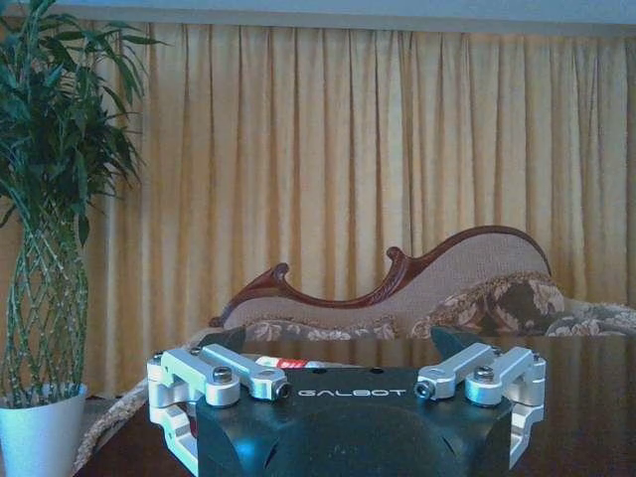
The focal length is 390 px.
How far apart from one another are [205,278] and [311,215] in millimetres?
766

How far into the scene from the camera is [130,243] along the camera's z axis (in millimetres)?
2371

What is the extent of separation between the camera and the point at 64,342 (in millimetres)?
1818

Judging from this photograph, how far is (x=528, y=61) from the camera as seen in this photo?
2565 mm

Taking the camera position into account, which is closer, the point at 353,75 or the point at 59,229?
the point at 59,229

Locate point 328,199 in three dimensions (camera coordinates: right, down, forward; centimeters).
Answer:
(5.6, -27.6, 244.4)

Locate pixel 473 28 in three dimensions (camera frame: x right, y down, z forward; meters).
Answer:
(0.977, -1.367, 2.465)

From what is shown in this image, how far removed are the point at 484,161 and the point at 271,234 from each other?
1.45m

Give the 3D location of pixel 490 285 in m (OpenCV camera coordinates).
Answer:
(0.743, 0.183, 1.698)

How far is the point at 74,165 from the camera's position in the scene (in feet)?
5.46

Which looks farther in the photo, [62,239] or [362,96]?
[362,96]

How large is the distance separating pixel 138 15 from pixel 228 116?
0.76 m

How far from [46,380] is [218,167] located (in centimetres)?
141.4

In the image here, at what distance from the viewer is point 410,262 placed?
1.95 meters

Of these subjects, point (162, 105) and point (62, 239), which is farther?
point (162, 105)

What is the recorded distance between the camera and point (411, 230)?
8.183ft

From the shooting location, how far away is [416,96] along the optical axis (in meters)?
2.50

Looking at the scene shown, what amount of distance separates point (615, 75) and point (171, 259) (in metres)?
3.16

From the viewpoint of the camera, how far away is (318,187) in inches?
95.94

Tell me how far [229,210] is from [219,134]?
470 millimetres

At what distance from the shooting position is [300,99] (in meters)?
2.44
